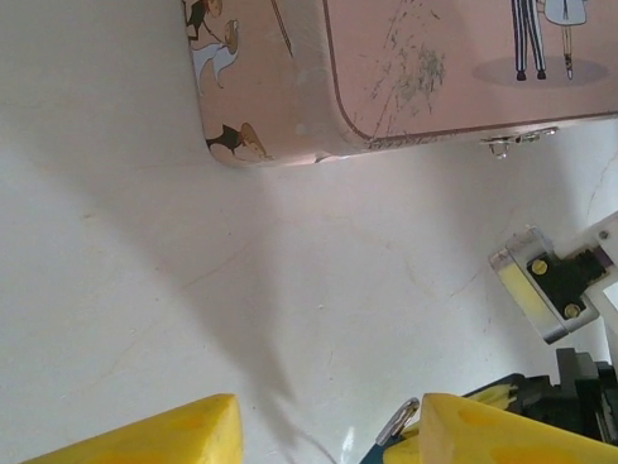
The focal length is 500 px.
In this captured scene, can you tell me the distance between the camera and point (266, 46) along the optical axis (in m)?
0.154

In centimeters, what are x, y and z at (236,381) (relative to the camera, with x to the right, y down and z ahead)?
(-3.1, 6.4, 21.2)

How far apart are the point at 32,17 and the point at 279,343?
0.511 feet

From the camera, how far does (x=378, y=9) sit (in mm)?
141

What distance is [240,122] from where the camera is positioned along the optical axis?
17.6cm

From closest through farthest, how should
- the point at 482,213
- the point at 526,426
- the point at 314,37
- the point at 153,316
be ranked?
the point at 526,426 → the point at 314,37 → the point at 153,316 → the point at 482,213

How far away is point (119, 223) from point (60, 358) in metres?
0.051

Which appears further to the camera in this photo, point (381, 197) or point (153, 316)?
point (381, 197)

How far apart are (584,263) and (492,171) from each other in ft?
0.513

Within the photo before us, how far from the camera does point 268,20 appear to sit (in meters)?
0.150

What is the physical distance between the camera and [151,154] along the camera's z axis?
7.41 inches

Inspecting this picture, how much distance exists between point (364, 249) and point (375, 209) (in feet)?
0.073

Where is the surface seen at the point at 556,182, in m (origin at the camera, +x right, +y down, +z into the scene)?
(0.187, -0.037, 0.368)

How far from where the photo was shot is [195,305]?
0.200 m

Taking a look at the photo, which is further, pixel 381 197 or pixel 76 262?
pixel 381 197

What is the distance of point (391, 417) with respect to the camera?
10.57 inches

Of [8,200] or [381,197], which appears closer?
[8,200]

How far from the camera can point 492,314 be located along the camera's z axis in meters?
0.323

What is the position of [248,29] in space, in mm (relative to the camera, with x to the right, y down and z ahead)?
(-19, -65, 160)

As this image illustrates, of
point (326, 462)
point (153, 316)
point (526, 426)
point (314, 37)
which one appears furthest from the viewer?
point (326, 462)

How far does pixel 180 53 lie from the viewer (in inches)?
7.64

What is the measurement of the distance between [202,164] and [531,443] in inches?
6.36

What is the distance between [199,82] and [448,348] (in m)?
0.207
